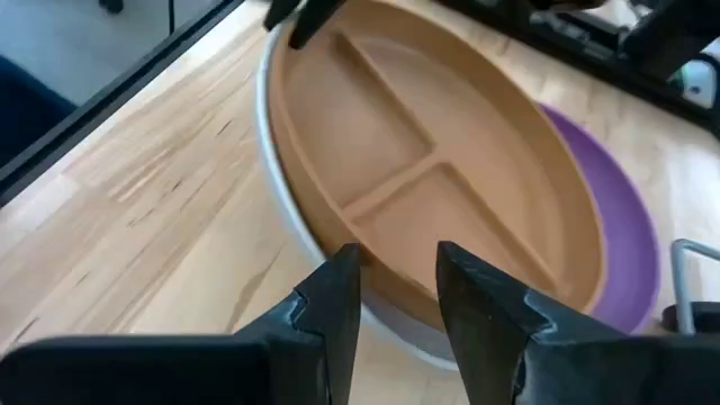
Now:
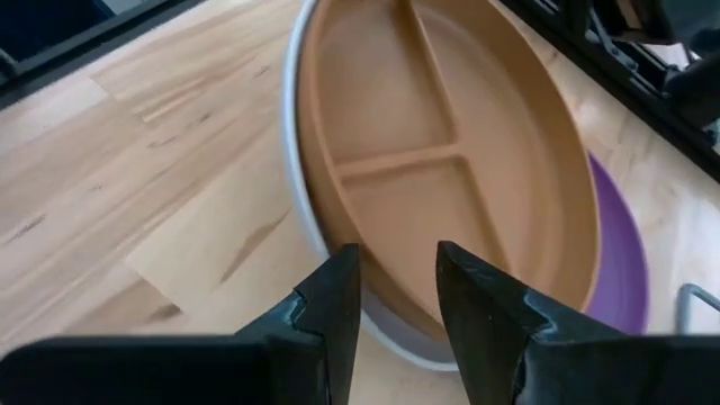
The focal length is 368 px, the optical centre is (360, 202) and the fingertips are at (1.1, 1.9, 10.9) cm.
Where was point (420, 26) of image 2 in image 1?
[363, 54]
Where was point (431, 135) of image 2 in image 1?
[410, 151]
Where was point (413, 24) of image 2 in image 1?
[356, 53]
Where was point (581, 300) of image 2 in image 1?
[591, 290]
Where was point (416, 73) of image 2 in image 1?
[376, 98]
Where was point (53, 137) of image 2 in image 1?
[34, 239]
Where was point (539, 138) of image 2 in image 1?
[510, 131]
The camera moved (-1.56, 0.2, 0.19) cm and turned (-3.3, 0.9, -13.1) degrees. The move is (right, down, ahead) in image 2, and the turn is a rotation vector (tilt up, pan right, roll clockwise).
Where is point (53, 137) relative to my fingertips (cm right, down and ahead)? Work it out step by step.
Same point in image 1: (34, 239)
Lens distortion: small
With the camera's turn undone = (34, 239) rotated by (3.3, -0.9, 13.1) degrees = (26, 142)
Shift in x = 26 − 53 = -27 px
Pixels from centre = 26 − 360 = -334 px
Depth = (focal length × move right − pixels from centre × move ahead) / shift = (368 × (-1.56) − (-334) × 0.19) / (-27) = (-574.08 − (-63.46)) / (-27) = -510.62 / (-27) = 18.9 cm
Right of the camera ≈ -16.0 cm
Down from the camera ≈ -3.3 cm
Offset = (right, down, depth) − fingertips = (-16.0, -3.3, 18.9) − (1.1, 1.9, 10.9) = (-17.1, -5.2, 8.0) cm
Between the fingers? no
